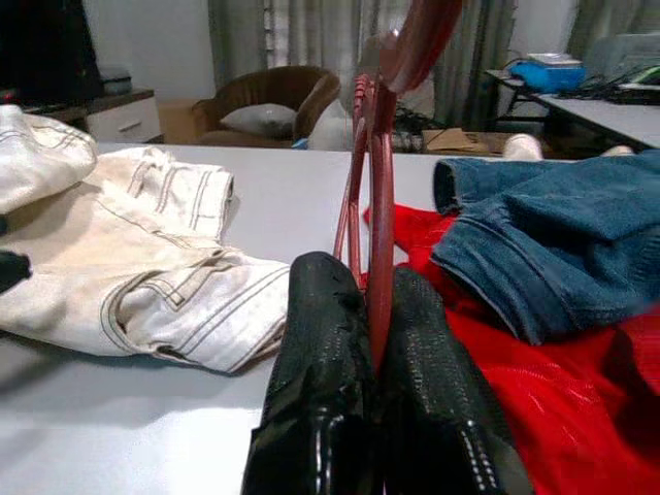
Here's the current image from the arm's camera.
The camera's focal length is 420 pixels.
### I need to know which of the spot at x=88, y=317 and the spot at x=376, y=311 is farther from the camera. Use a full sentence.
Of the spot at x=88, y=317 and the spot at x=376, y=311, the camera is farther from the spot at x=88, y=317.

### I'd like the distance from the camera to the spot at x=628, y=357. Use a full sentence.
The spot at x=628, y=357 is at a depth of 230 millimeters.

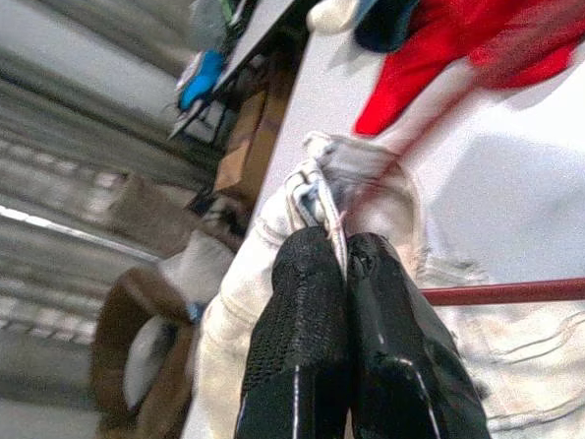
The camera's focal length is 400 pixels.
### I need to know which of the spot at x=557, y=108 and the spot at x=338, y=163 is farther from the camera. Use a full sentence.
Of the spot at x=557, y=108 and the spot at x=338, y=163, the camera is farther from the spot at x=557, y=108.

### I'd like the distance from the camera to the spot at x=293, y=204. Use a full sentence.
The spot at x=293, y=204 is at a depth of 105 millimeters.

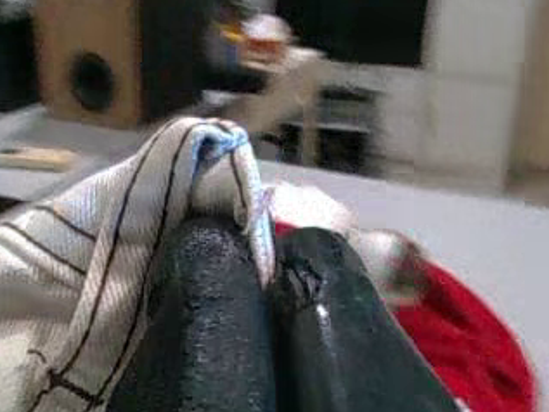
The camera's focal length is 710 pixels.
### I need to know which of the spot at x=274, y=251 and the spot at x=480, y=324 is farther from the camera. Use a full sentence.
Of the spot at x=274, y=251 and the spot at x=480, y=324, the camera is farther from the spot at x=480, y=324.

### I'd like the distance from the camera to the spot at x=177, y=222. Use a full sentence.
The spot at x=177, y=222 is at a depth of 96 millimeters.

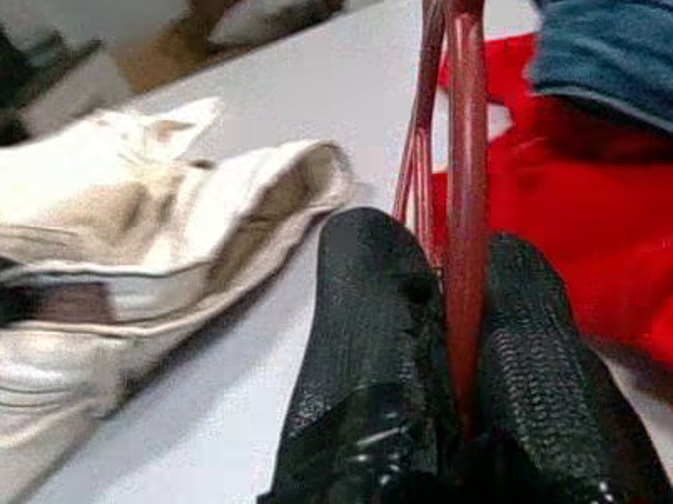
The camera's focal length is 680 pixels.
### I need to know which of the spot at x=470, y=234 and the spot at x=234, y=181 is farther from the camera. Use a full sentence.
Of the spot at x=470, y=234 and the spot at x=234, y=181, the camera is farther from the spot at x=234, y=181.

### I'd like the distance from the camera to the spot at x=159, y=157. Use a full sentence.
The spot at x=159, y=157 is at a depth of 456 millimeters.

